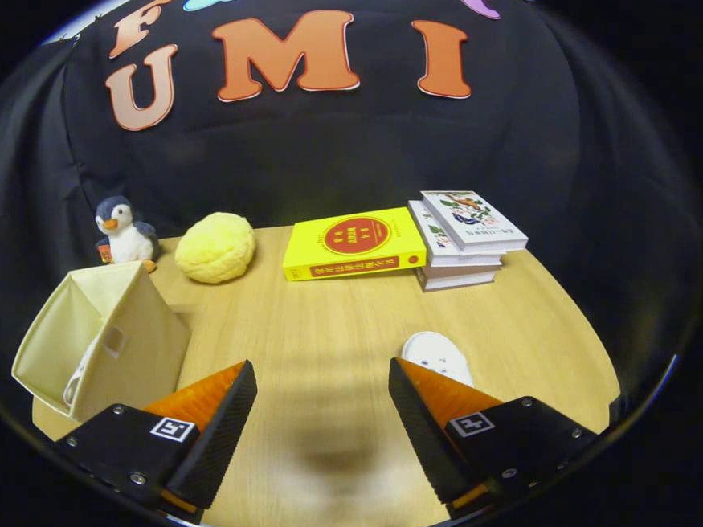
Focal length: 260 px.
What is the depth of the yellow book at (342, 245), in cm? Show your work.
Real size: about 26.7 cm
Edges: (285, 253), (420, 235)
Apparent size = sqrt((420 - 285)^2 + (253 - 235)^2) = 136 px
Depth = focal length * real size / apparent size = 260 * 26.7 / 136 = 51.0 cm
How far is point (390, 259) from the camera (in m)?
0.46
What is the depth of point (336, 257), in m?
0.48
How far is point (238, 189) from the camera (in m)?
0.73
